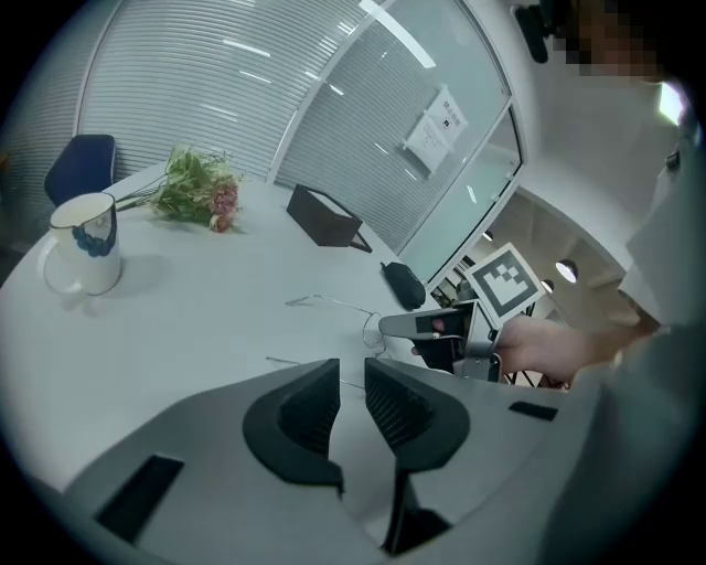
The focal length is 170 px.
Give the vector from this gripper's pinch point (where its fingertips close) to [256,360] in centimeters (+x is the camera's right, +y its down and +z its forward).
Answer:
(-10.9, 3.2, 4.1)

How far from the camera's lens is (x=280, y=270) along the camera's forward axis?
27.8 cm

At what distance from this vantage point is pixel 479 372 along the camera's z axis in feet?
0.447

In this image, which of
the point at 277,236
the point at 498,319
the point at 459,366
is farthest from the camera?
the point at 277,236

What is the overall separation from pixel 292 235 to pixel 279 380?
37.4 cm

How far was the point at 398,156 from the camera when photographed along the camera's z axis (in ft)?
2.625

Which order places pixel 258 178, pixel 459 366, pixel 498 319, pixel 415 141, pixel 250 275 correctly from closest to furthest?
pixel 498 319 < pixel 459 366 < pixel 250 275 < pixel 258 178 < pixel 415 141

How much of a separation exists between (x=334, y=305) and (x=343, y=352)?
0.293 feet

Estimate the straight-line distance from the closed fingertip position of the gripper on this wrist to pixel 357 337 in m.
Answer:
0.152

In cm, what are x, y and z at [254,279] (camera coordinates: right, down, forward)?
(-14.8, 0.1, 23.1)

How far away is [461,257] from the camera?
1.938 m

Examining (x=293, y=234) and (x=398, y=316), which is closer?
(x=398, y=316)

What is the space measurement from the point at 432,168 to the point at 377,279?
3.200 feet

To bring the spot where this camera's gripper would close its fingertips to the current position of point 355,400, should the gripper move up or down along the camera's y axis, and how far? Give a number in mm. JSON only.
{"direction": "down", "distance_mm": 91}

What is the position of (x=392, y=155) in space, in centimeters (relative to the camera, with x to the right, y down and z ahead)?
(22.2, -69.1, 78.5)

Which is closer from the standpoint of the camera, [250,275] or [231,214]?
[250,275]

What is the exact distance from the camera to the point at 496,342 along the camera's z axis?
0.121 m

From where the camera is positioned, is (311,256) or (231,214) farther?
(311,256)

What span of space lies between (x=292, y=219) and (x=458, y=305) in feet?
1.556

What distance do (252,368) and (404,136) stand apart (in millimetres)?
1116

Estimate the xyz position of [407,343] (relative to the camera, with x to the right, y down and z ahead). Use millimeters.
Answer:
(109, 127, 306)

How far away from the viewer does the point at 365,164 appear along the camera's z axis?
30.76 inches

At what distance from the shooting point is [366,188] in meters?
0.880

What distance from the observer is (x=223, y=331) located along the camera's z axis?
0.151 metres

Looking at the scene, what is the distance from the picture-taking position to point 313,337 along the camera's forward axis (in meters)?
0.214

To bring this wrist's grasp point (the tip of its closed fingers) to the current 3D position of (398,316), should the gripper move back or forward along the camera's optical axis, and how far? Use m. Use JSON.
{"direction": "forward", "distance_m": 0.094}

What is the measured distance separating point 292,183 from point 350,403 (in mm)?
861
